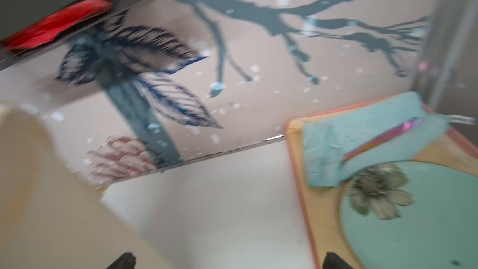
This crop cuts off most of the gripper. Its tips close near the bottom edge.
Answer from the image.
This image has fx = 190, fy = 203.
Is the orange tray at (x=317, y=220) left or right of the robot hand? Reply in plain English.
Horizontally, the orange tray at (x=317, y=220) is offset from the gripper to the right.
Approach-axis distance from fingertips to the orange tray at (x=317, y=220), please. Reply in plain English.
Ignoring sideways offset, the orange tray at (x=317, y=220) is ahead of the fingertips along the tool axis by 6.3 in.
Is the teal plate at (x=425, y=250) on the gripper's right or left side? Reply in plain English.
To grasp the teal plate at (x=425, y=250), the jaws have to slide right.
find the forward offset of the teal plate at (x=425, y=250) from the fingertips along the gripper's pointing direction
Reply in plain English.
Counting only the direction the gripper points, the teal plate at (x=425, y=250) is ahead of the jaw tips by 3.9 in.
